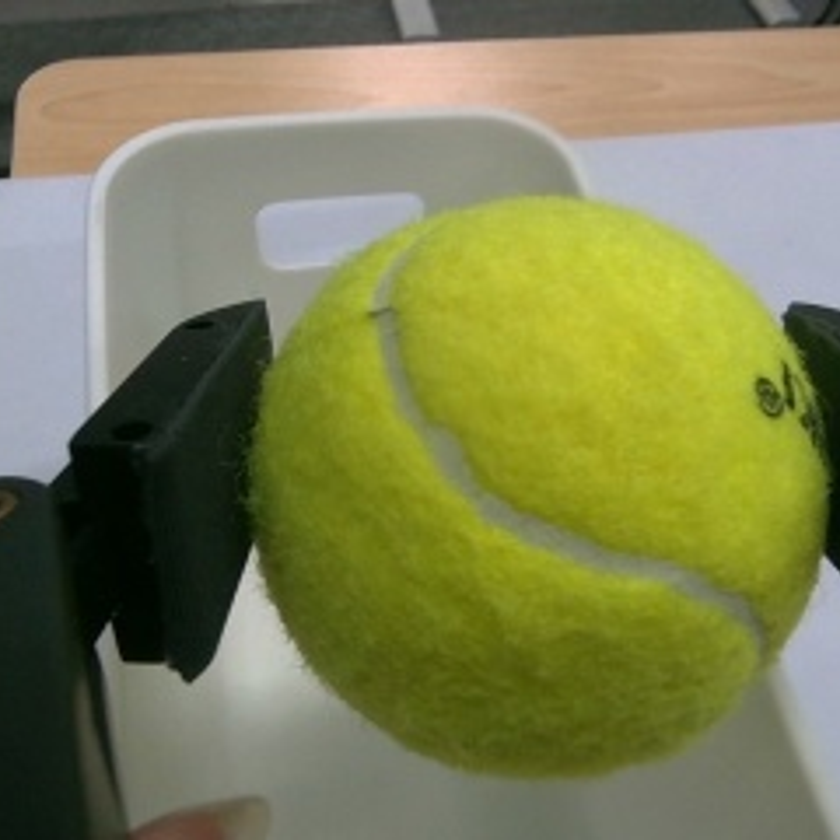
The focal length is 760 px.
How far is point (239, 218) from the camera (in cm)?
17.6
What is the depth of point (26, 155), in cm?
30.5
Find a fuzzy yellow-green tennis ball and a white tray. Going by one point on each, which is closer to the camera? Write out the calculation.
Fuzzy yellow-green tennis ball: at (540, 498), depth ≈ 5.8 cm
White tray: at (225, 197), depth ≈ 17.0 cm
Depths: 5.8 < 17.0
Closer: fuzzy yellow-green tennis ball
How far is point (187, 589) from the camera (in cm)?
7.6
